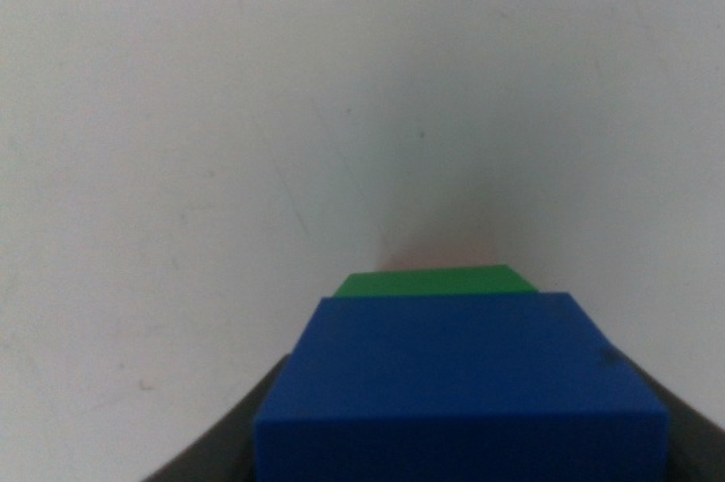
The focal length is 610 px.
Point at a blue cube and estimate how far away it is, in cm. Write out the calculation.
Location: (460, 387)
Edge pixels: (272, 387), (647, 387)
Apparent span = 647 - 272 = 375 px
True span ≈ 6.0 cm
Distance = focal length * true span / apparent span = 610 * 6.0 / 375 = 9.8 cm
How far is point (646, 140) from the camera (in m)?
0.24
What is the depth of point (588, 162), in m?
0.24
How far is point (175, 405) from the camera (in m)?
0.24
